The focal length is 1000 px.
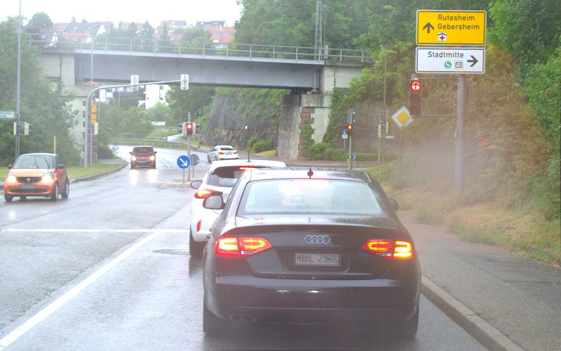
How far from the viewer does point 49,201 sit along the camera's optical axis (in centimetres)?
3128

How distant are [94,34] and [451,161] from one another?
54114 mm

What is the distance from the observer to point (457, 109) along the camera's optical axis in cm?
2945

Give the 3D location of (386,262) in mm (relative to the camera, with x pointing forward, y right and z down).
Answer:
(7433, 800, 665)

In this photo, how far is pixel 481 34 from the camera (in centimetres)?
2294

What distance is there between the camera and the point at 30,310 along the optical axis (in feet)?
31.8

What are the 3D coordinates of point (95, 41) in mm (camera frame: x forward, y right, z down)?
(77910, -14274, -10093)

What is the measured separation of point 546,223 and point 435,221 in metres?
4.55

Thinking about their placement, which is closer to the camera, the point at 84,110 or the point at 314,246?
the point at 314,246

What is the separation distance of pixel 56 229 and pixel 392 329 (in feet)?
44.2

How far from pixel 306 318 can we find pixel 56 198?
26.5m

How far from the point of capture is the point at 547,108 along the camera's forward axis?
62.2 ft

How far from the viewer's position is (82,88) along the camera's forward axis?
257 ft

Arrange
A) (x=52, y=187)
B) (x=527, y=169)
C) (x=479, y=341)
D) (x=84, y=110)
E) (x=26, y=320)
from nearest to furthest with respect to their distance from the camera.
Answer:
1. (x=479, y=341)
2. (x=26, y=320)
3. (x=527, y=169)
4. (x=52, y=187)
5. (x=84, y=110)

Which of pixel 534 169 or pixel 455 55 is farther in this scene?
pixel 455 55

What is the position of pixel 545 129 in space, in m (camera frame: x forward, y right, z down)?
(19.61, 5.23, -0.83)

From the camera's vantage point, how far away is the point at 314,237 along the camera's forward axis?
7.44 metres

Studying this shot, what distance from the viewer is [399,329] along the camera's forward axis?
7484 mm

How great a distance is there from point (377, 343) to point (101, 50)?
2865 inches

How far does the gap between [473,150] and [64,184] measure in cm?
1402

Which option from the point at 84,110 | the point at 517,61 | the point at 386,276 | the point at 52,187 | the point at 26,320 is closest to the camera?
the point at 386,276

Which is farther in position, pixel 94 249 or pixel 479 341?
pixel 94 249

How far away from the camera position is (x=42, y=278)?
12.0m
